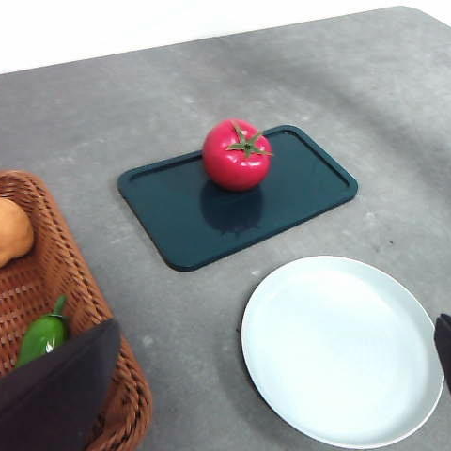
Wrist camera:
From fingertips to the green pepper located at (41, 337), what's the distance? Roughly is fine.
Answer: It's 0.27 m.
Find the gripper-frame vertical offset from the pointing axis to the wicker basket located at (122, 404). Roughly is fine.
Answer: Estimate: 0.14 m down.
What's the distance between the gripper's fingertips and the orange fruit located at (0, 232)? Roughly is fine.
Answer: 0.34 m, roughly.
